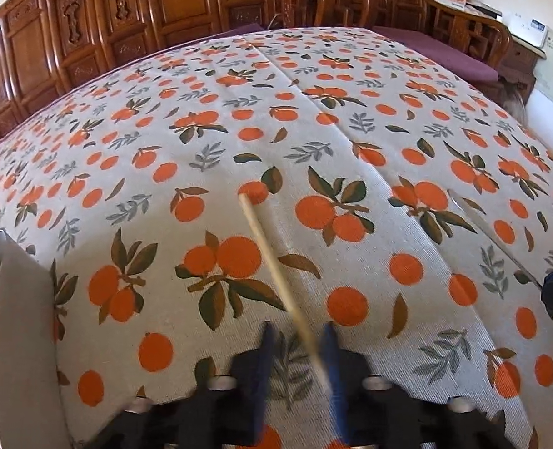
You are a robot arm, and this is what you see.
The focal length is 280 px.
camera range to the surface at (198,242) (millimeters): 162
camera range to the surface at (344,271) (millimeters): 144
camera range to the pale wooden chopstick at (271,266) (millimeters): 148
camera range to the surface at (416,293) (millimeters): 132
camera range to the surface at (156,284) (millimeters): 146
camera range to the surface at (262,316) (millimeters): 131
